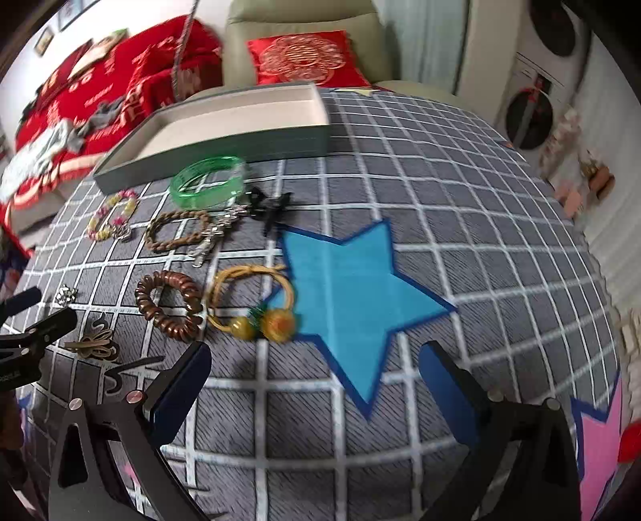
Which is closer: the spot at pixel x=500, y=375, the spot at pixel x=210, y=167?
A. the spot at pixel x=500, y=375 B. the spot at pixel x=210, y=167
A.
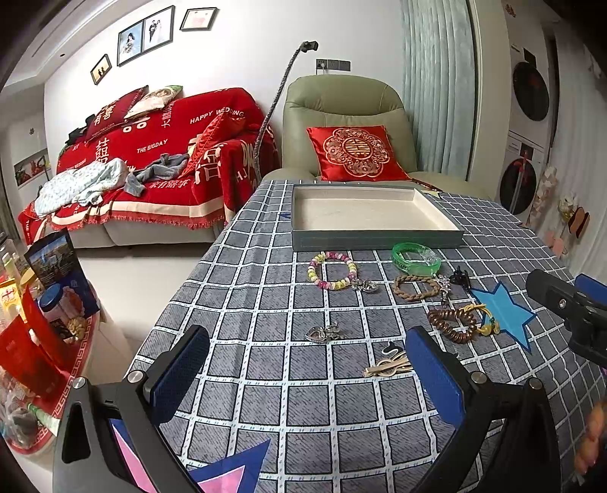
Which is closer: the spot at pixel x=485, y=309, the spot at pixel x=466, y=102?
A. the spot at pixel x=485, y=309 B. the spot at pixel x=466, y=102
A.
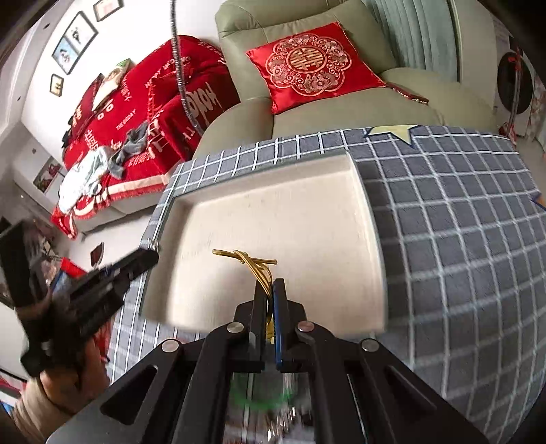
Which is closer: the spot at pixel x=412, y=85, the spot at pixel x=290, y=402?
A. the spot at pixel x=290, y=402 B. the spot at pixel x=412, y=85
A.
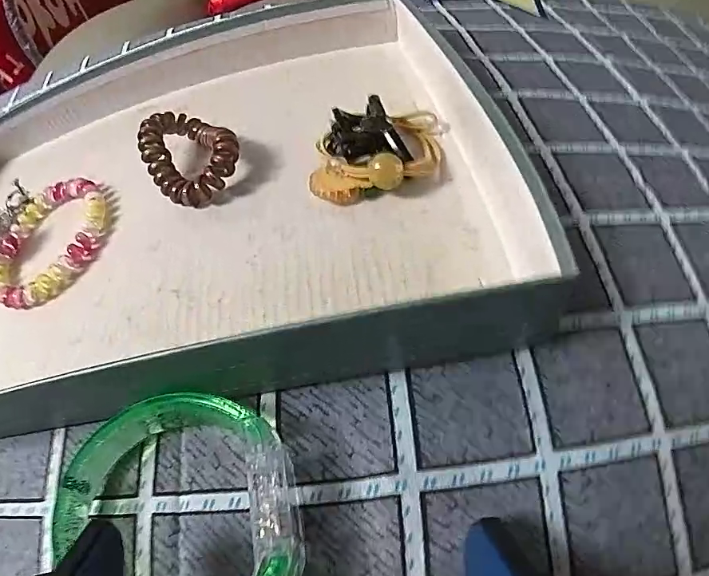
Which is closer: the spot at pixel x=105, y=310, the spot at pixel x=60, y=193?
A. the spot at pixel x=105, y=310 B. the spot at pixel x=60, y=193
A.
